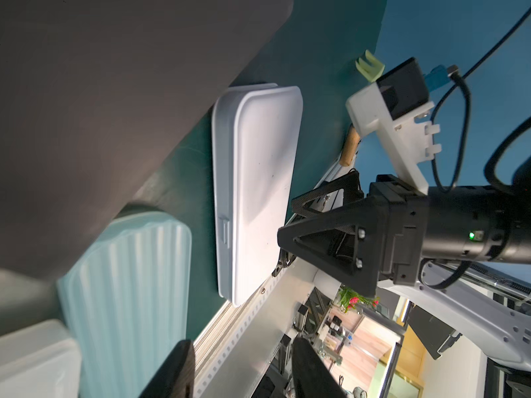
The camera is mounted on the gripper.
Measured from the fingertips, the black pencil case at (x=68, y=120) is 100 millimeters away.
